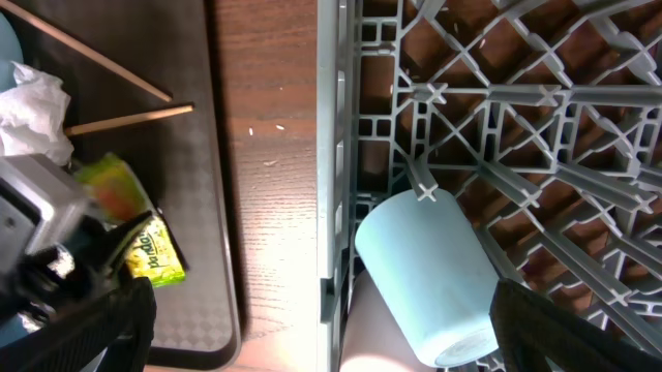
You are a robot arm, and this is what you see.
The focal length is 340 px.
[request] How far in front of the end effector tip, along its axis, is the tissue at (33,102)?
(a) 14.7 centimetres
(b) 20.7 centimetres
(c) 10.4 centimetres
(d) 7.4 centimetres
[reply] b
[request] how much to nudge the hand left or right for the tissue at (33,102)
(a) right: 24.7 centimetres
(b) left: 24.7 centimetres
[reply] b
